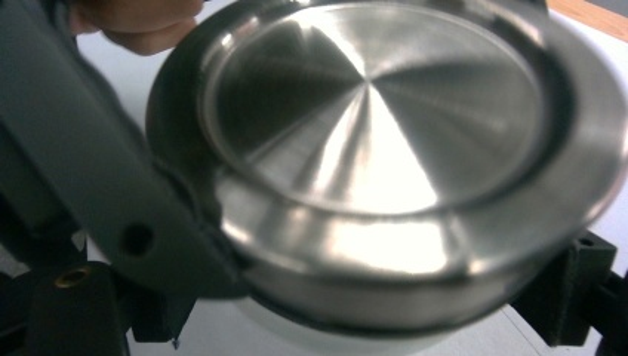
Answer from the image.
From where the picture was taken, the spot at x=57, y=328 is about 4.1 cm away.
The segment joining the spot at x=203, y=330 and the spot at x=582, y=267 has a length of 16.9 cm.
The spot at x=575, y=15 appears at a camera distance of 37.3 cm.
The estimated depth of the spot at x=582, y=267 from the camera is 5.2 cm.
